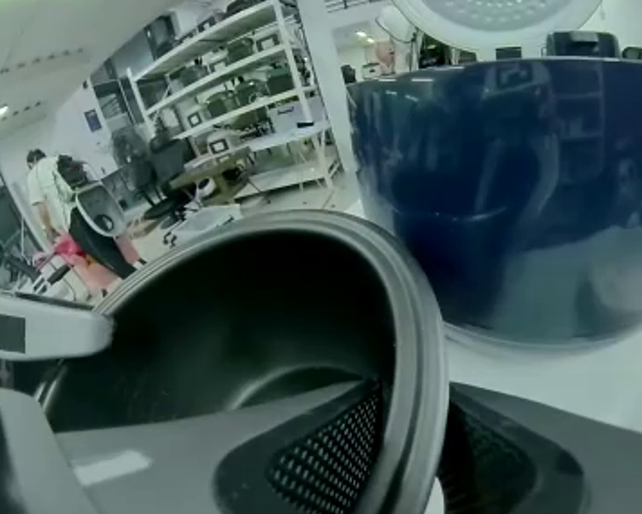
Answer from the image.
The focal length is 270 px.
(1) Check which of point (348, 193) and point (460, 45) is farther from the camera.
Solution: That would be point (348, 193).
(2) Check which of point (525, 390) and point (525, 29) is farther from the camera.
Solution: That would be point (525, 29).
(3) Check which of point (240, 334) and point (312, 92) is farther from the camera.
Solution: That would be point (312, 92).
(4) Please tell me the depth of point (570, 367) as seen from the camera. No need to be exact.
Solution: 144 millimetres from the camera.
